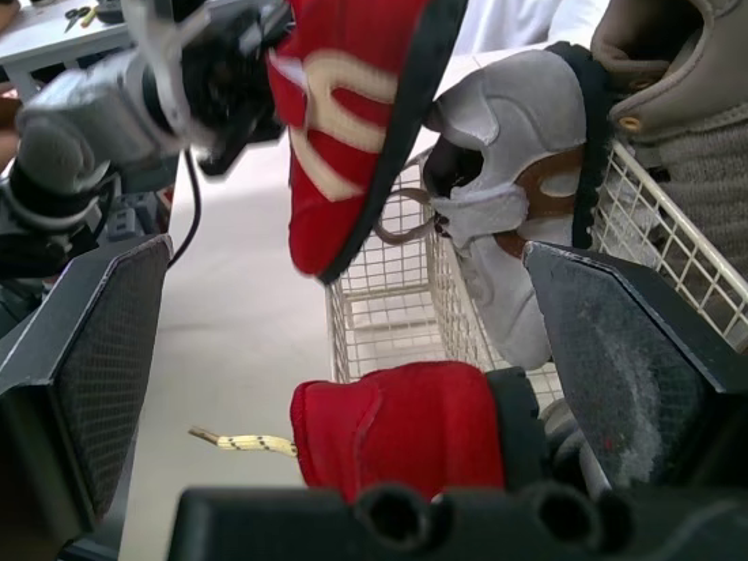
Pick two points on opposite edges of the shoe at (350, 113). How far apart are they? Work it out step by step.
Actual span: about 6.0 cm
Endpoints: (273, 90), (416, 134)
Span in pixels = sqrt((416 - 273)^2 + (134 - 90)^2) = 150 px
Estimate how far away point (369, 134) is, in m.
0.199
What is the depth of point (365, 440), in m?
0.139
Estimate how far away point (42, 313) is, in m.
0.067
